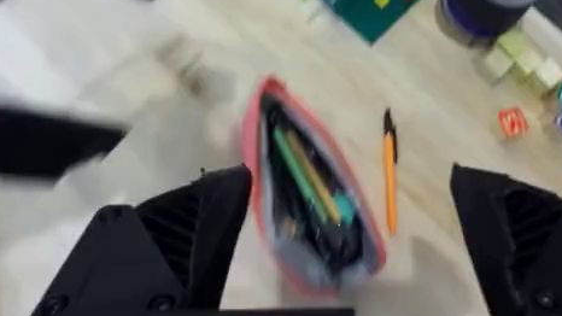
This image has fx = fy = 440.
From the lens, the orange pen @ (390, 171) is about 51.6 centimetres away.
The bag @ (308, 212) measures 10.2 centimetres across.
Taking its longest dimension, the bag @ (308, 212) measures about 22.4 centimetres.
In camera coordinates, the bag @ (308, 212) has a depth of 47.1 centimetres.
